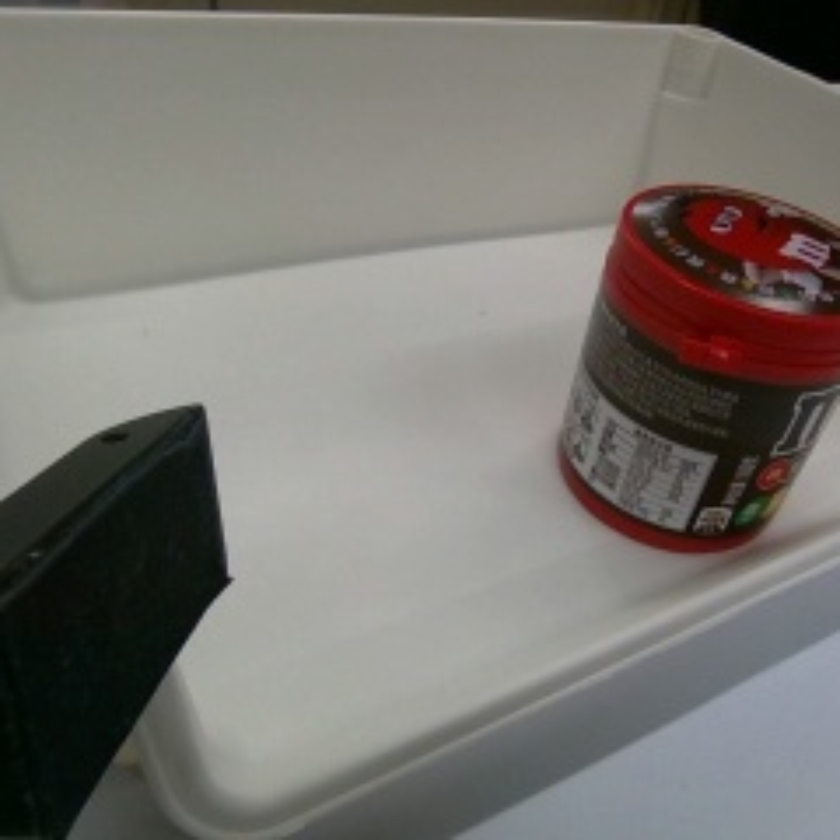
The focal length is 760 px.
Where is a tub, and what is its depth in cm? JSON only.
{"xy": [726, 369], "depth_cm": 16.2}
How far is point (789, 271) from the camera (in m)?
0.163
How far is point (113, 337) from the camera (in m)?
0.230
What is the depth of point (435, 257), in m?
0.298
